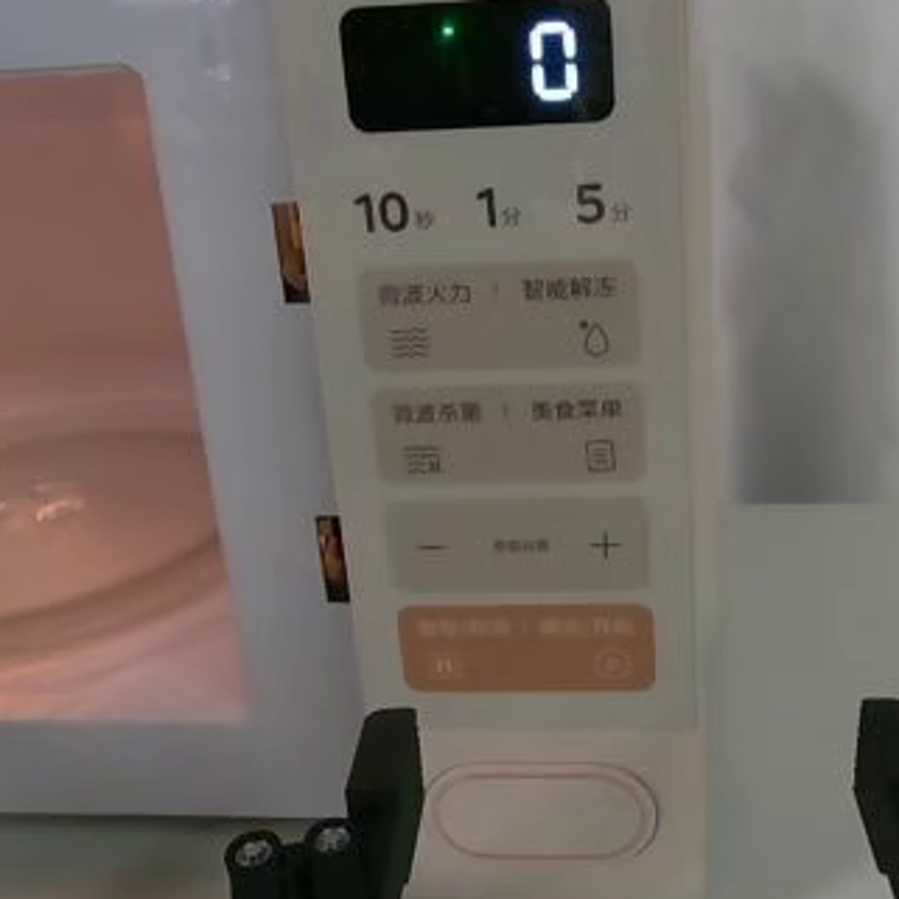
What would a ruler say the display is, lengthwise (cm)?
5.3
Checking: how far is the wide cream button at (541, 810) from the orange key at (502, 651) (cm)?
4.6
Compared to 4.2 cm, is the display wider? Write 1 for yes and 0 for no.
0
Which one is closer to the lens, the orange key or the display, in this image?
display
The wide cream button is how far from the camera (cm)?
27.0
